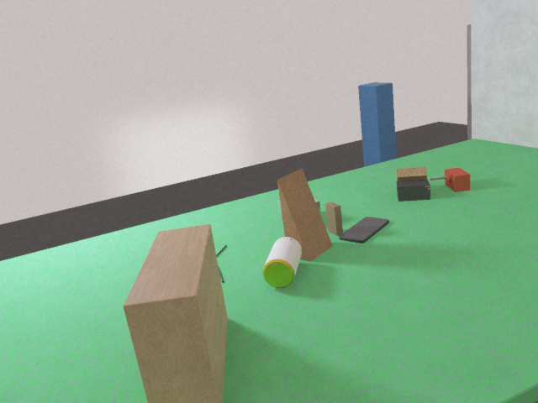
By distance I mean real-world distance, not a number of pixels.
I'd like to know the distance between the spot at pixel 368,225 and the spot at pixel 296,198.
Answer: 0.24 m
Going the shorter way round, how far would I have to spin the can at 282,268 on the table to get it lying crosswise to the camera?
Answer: 79°
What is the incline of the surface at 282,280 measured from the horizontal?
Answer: 90°
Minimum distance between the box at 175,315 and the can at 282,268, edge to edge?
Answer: 0.12 m
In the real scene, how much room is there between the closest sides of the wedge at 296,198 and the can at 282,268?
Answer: 0.01 m
